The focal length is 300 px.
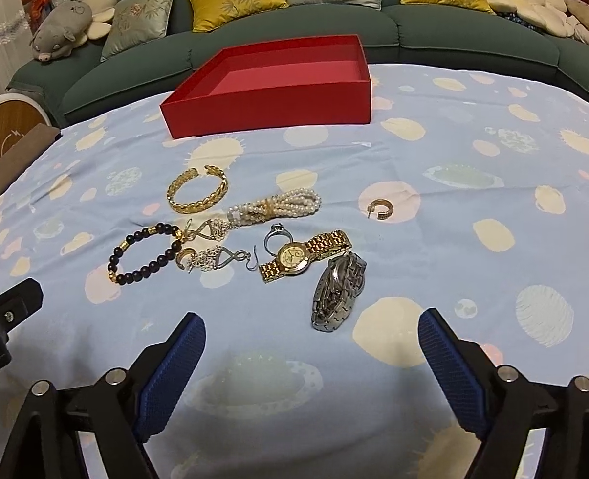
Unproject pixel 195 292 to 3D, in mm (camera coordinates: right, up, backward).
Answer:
(-66, -35, -192)

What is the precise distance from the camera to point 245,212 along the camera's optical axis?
0.222 meters

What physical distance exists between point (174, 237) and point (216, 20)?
1209 millimetres

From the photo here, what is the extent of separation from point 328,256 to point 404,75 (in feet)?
1.126

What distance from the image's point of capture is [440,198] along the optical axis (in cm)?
21.3

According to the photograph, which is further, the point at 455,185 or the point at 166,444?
the point at 455,185

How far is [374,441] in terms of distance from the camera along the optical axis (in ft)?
0.386

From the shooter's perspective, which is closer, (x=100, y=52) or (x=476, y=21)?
(x=476, y=21)

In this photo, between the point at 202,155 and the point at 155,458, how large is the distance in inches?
10.79

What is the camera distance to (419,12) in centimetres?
78.1

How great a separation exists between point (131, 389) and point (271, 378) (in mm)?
94

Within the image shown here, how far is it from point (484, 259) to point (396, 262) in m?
0.062

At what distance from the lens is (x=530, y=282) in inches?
6.05

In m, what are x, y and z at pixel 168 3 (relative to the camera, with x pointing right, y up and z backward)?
(-0.627, 1.119, -1.021)

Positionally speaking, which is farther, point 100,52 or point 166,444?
point 100,52

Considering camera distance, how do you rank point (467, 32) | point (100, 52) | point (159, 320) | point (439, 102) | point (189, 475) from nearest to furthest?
point (189, 475)
point (159, 320)
point (439, 102)
point (467, 32)
point (100, 52)

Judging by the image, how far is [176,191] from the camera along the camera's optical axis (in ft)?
0.869

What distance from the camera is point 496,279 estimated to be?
0.161m

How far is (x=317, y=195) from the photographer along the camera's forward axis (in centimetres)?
22.9

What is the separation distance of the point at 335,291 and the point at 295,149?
0.162 metres

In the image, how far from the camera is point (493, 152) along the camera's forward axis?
0.242 metres

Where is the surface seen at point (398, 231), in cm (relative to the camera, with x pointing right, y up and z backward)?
(7.1, 0.5, -19.9)

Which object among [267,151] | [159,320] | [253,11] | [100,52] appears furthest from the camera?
[100,52]
